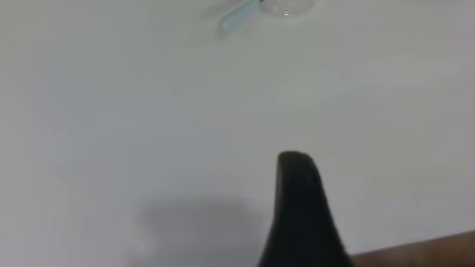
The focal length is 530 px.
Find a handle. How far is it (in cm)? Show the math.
Location: (234, 19)
Endpoints: (218, 31), (259, 1)
Span in pixels = sqrt((259 - 218)^2 + (31 - 1)^2) = 51 px
Actual span ≈ 6.1 cm
Distance = focal length * actual span / span in pixels = 530 * 6.1 / 51 = 63.4 cm
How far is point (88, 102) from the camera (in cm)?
61.7
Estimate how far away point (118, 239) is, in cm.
58.0
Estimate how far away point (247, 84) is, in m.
0.613
